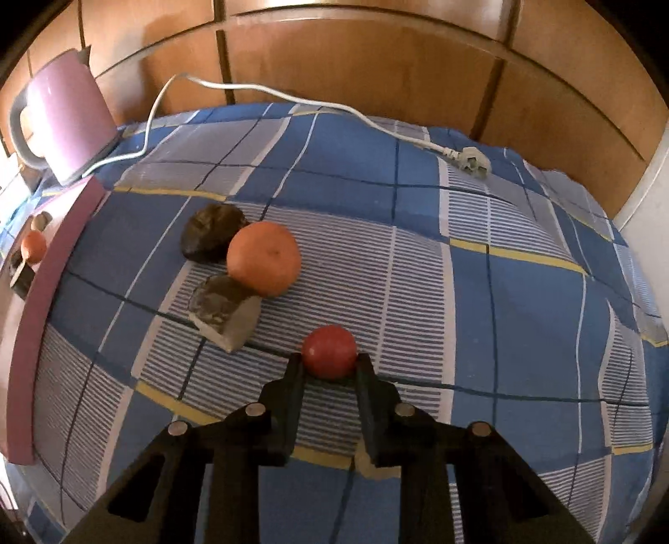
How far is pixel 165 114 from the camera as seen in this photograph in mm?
320

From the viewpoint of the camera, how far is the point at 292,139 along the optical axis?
9.20 inches

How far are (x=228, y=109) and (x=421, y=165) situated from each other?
28.6 cm

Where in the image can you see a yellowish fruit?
(370, 467)

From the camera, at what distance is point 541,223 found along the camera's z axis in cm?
19.9

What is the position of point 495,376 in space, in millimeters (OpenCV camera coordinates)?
(98, 50, 123)

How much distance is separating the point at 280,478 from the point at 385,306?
0.11 meters

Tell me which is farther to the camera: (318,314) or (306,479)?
(318,314)

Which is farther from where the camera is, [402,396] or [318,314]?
[318,314]

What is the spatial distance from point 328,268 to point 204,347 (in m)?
0.09

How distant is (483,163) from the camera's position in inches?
8.05

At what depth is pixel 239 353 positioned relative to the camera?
12.7 cm

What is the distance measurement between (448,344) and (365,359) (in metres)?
0.06

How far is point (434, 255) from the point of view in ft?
0.54

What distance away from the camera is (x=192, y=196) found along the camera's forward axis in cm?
19.0

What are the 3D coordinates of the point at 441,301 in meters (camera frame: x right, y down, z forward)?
(0.069, 0.006, 0.147)

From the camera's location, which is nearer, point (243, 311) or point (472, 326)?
point (243, 311)

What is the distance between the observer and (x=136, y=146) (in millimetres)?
251

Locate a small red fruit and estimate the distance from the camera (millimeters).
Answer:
(329, 350), 109 millimeters

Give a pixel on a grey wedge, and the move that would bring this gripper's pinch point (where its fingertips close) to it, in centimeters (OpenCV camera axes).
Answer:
(224, 312), offset (-4.7, -2.8, -2.3)
